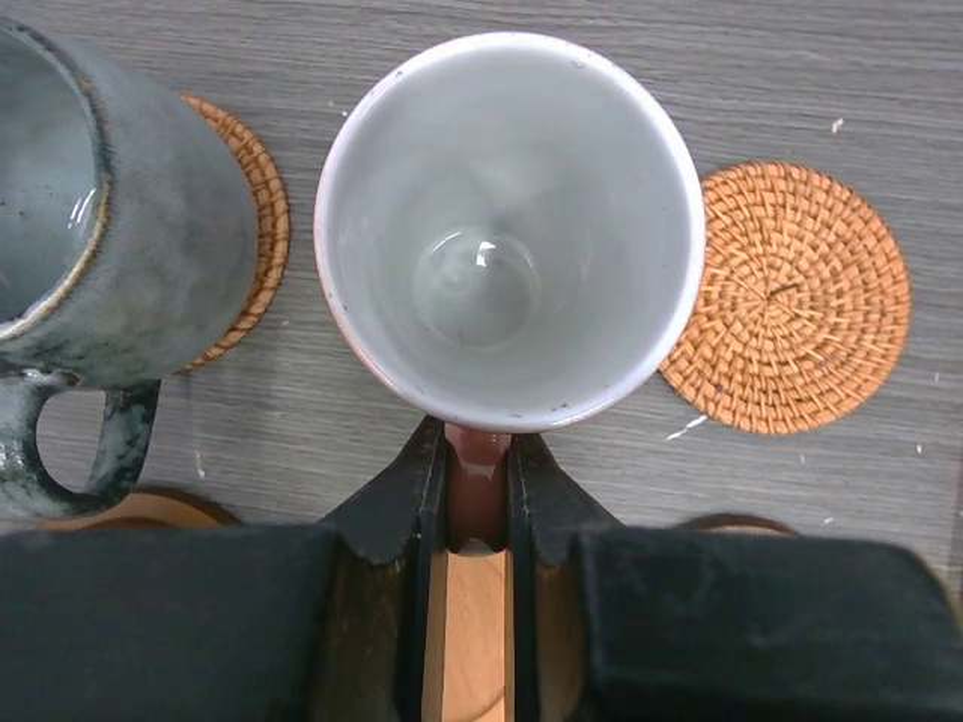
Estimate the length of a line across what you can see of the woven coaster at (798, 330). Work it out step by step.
Real size ≈ 9.5 cm
Edge pixels: (766, 431), (824, 175)
Size in pixels = √((824 − 766)² + (431 − 175)²) = 262 px
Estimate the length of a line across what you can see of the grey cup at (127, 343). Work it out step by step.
Real size ≈ 11.7 cm
Edge pixels: (127, 69), (127, 492)
Size in pixels = 492 − 69 = 423 px
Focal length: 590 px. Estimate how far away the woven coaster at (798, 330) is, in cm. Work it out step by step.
Depth = focal length × real size / size in pixels = 590 × 9.5 / 262 = 21.4 cm
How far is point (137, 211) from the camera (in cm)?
13.7
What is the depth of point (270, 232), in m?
0.218
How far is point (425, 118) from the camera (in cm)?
10.4
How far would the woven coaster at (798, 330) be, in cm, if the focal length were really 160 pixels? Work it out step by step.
Depth = focal length × real size / size in pixels = 160 × 9.5 / 262 = 5.8 cm
